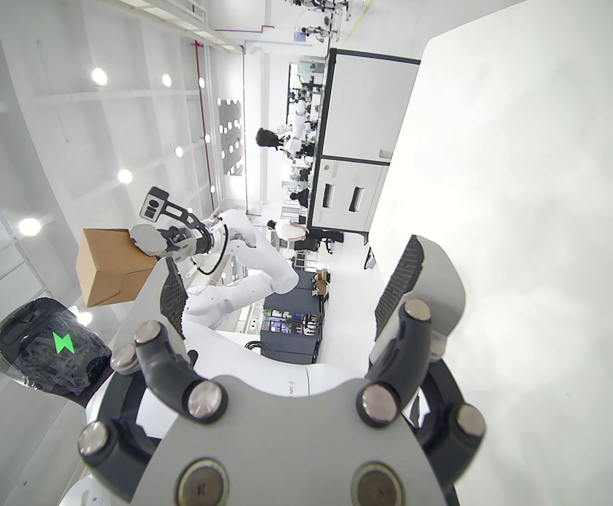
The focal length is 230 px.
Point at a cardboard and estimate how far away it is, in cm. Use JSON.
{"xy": [113, 269], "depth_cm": 29.9}
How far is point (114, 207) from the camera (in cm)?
350.3
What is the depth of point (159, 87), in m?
4.022
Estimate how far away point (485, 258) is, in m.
0.310
